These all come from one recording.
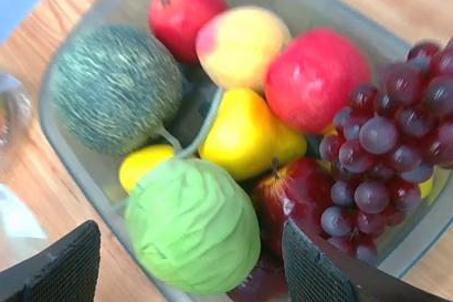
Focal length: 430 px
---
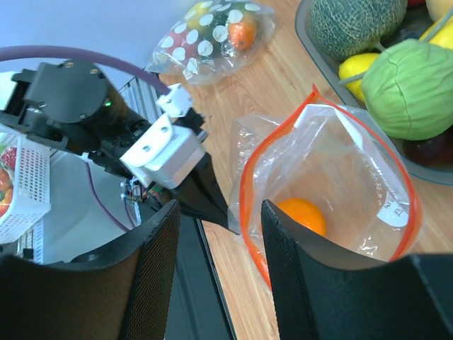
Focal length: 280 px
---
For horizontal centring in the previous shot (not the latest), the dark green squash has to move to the right.
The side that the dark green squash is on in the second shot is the right.
